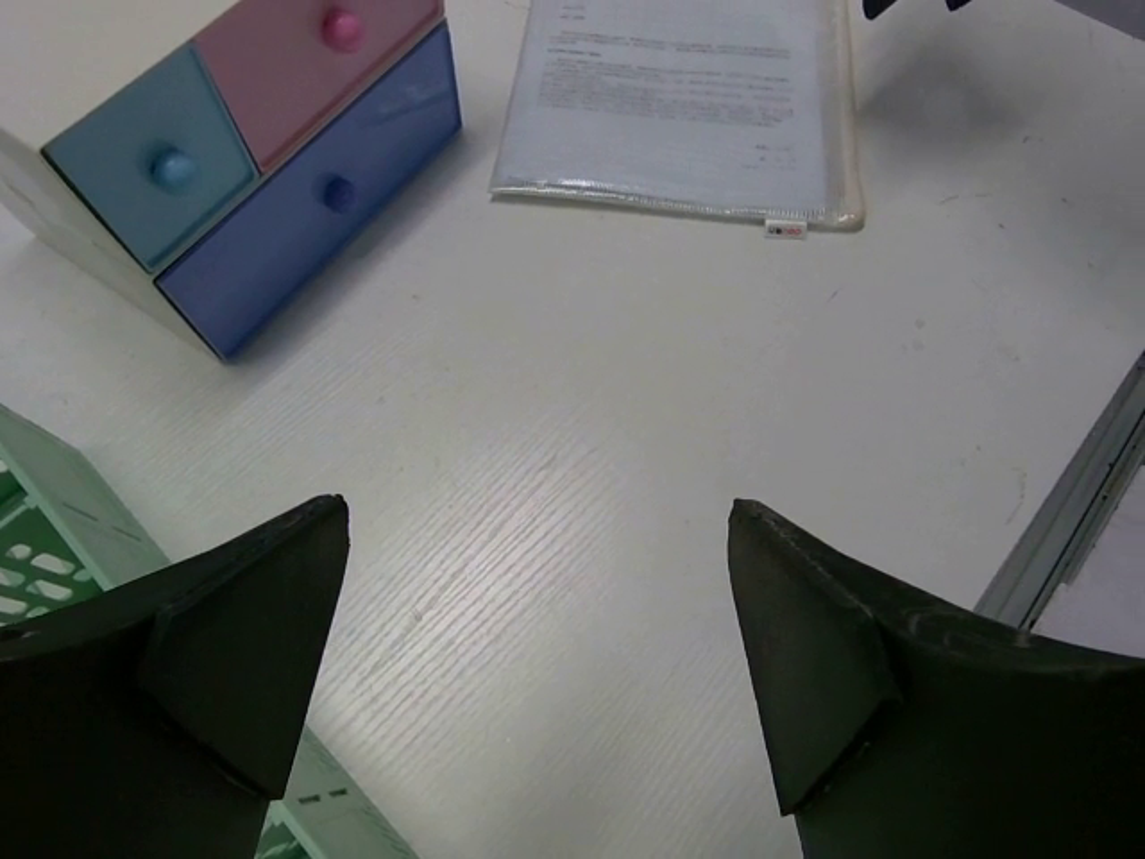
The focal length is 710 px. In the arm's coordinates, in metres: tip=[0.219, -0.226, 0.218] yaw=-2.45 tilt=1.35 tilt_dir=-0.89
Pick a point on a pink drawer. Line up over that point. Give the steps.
Pink drawer: at (288, 61)
Where the gripper would land: (542, 666)
Error right in the image ≈ -0.124 m
Error up in the image ≈ 0.256 m
Image right, in the arm's axes = (cos(yaw), sin(yaw)) = (cos(-2.45), sin(-2.45)) = (-0.770, -0.638)
Image up, in the arm's axes = (-sin(yaw), cos(yaw)) = (0.638, -0.770)
Move = error right × image right + error up × image up = -0.124 × (-0.770, -0.638) + 0.256 × (0.638, -0.770) = (0.259, -0.118) m
New position = tip + move = (0.219, -0.226) + (0.259, -0.118) = (0.478, -0.344) m
Length of the move = √(0.259² + (-0.118)²) = 0.285 m
Lined up before the move (within 0.02 m)? 0.285 ≥ 0.02, so no
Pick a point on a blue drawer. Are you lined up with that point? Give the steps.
Blue drawer: at (279, 237)
Where the gripper would land: (542, 666)
Error right in the image ≈ -0.149 m
Error up in the image ≈ 0.220 m
Image right, in the arm's axes = (cos(yaw), sin(yaw)) = (cos(-2.45), sin(-2.45)) = (-0.770, -0.638)
Image up, in the arm's axes = (-sin(yaw), cos(yaw)) = (0.638, -0.770)
Move = error right × image right + error up × image up = -0.149 × (-0.770, -0.638) + 0.220 × (0.638, -0.770) = (0.255, -0.074) m
New position = tip + move = (0.219, -0.226) + (0.255, -0.074) = (0.474, -0.300) m
Length of the move = √(0.255² + (-0.074)²) = 0.266 m
Lined up (within 0.02 m)? 0.266 ≥ 0.02, so no
